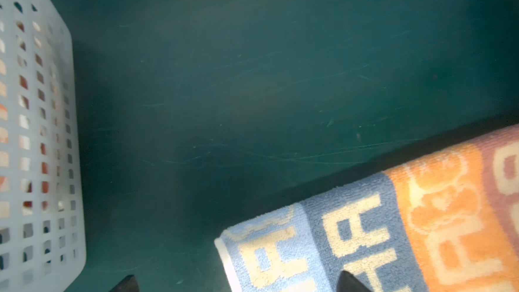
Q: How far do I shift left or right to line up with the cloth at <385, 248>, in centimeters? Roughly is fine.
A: Should be 10 cm right.
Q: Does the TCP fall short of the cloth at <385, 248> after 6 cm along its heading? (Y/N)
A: N
